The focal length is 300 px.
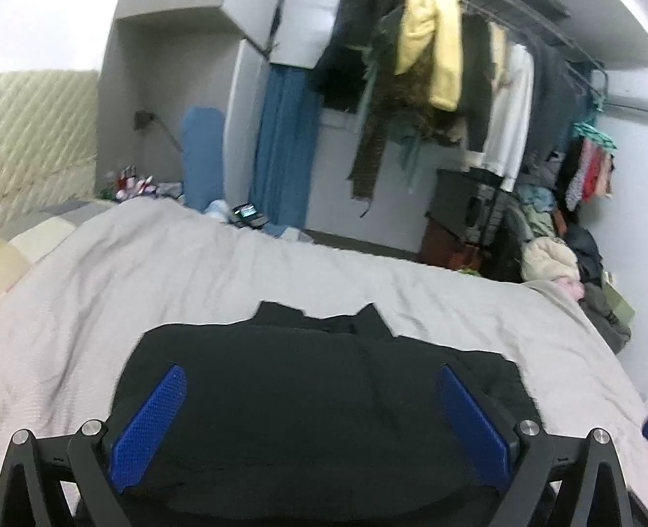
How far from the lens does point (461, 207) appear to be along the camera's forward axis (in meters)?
1.82

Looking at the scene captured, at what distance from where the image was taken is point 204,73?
3.512 ft

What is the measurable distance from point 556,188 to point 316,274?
5.960ft

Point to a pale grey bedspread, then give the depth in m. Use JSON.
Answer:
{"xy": [170, 280], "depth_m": 0.566}

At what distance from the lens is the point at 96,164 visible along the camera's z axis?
2.846 feet

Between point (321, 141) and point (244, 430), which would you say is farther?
point (321, 141)

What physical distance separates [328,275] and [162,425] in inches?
25.73

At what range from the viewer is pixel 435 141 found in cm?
197.1

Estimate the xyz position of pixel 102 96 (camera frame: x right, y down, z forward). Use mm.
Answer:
(-823, -652, 782)

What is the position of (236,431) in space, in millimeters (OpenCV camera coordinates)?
(-65, 127, 197)

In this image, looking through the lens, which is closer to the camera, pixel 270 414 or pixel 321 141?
pixel 270 414

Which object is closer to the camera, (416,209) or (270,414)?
(270,414)

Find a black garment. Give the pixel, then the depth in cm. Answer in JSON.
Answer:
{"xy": [317, 386], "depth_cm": 24.2}

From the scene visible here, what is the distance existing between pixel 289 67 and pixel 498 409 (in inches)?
82.94

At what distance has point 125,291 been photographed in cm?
48.6

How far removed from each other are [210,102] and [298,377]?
129.5cm

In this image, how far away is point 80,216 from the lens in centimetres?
57.2

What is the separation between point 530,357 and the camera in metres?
0.56

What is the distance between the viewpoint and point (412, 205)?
2.28m
